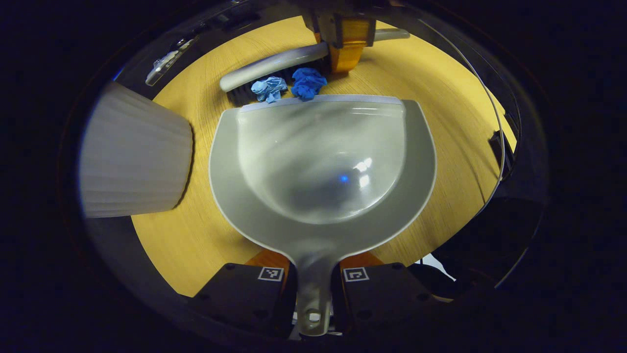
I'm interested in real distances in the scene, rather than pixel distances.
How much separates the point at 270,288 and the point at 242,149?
15.3cm

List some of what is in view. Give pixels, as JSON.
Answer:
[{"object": "dustpan", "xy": [320, 162]}, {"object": "white ribbed plastic bin", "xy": [135, 157]}]

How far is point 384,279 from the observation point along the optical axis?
0.061 meters

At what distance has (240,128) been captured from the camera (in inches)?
6.28

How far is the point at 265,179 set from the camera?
6.15 inches

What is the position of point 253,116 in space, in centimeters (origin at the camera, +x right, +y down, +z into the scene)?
(-7.0, -8.1, 15.7)

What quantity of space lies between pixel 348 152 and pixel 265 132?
0.092 meters

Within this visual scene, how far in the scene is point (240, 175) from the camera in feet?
0.500

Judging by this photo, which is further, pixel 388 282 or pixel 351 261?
pixel 351 261

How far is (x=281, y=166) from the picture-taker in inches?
6.17

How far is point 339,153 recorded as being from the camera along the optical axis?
5.97 inches

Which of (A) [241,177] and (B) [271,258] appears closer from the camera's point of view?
(B) [271,258]

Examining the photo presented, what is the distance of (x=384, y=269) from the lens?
70 mm

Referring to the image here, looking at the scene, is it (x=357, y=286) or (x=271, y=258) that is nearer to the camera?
(x=357, y=286)

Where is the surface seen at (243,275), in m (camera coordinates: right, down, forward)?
(-0.040, 0.063, 0.065)

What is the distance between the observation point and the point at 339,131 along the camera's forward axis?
150mm

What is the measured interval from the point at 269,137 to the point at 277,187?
0.062 meters
